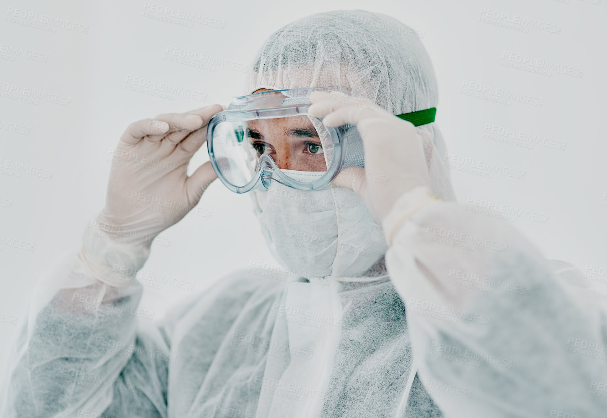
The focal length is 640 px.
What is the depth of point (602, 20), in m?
0.631
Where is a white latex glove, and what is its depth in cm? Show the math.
Pixel: (146, 192)
Edges: (99, 279), (193, 110)
Size in pixels = √((193 − 99)² + (279 − 110)²) = 193 px
Actual size ≈ 20.4 cm
Depth = focal length × actual size / size in pixels = 640 × 20.4 / 193 = 67.6 cm
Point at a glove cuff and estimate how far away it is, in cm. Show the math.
Pixel: (113, 253)
Edges: (85, 231), (138, 282)
Size in pixels = √((138 − 85)² + (282 − 231)²) = 74 px
Actual size ≈ 7.6 cm
Depth = focal length × actual size / size in pixels = 640 × 7.6 / 74 = 65.7 cm
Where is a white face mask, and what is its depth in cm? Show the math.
Pixel: (319, 231)
Edges: (257, 205), (383, 254)
Size in pixels = √((383 − 257)² + (254 − 205)²) = 135 px
Actual size ≈ 12.7 cm
Depth = focal length × actual size / size in pixels = 640 × 12.7 / 135 = 60.2 cm
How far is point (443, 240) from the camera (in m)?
0.421
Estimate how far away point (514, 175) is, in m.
0.680
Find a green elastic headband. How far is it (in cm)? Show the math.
Pixel: (420, 117)
Edges: (396, 117), (436, 115)
Size in pixels = √((436 − 396)² + (117 − 115)²) = 40 px
Actual size ≈ 3.7 cm
Depth = focal length × actual size / size in pixels = 640 × 3.7 / 40 = 59.2 cm
